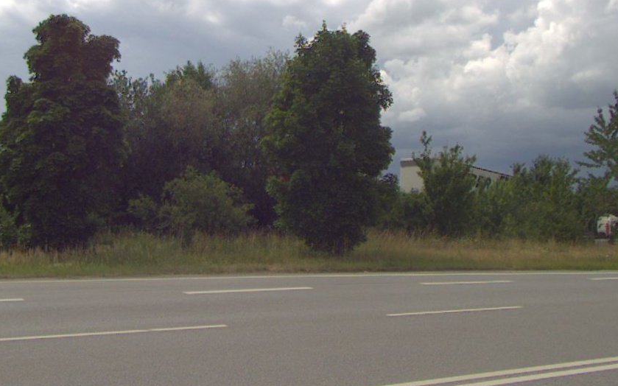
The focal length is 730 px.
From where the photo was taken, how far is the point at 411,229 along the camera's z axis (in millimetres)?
38867

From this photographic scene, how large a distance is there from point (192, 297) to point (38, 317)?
316cm

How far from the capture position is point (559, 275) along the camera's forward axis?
1898cm

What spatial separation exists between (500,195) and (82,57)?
86.0ft

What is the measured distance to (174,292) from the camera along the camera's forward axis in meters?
12.2

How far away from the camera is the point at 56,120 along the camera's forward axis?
22476 millimetres

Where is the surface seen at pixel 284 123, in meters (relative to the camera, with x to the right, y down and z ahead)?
(-0.95, -2.41, 26.44)

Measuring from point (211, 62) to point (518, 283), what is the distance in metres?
30.8

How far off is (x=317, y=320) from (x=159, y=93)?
2711 centimetres

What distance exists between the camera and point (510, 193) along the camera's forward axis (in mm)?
42992

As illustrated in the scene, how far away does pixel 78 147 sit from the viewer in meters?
22.7

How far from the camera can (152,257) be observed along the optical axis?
21.2 meters

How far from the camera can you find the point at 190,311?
10026 mm

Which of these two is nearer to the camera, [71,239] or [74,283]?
[74,283]

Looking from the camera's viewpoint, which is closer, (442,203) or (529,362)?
(529,362)

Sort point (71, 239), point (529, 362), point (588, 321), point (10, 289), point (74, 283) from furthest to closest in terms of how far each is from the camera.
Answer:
point (71, 239) > point (74, 283) > point (10, 289) > point (588, 321) > point (529, 362)

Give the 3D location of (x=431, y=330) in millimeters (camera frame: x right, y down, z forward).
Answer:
(1472, 1652, 9428)

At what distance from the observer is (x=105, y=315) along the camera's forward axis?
31.0 ft

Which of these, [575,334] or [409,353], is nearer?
[409,353]

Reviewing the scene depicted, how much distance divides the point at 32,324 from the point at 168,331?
5.39 ft

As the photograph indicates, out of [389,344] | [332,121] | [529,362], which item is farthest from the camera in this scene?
[332,121]

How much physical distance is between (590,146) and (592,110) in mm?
1918

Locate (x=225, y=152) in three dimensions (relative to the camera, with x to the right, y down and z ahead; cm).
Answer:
(-434, -202, 3701)
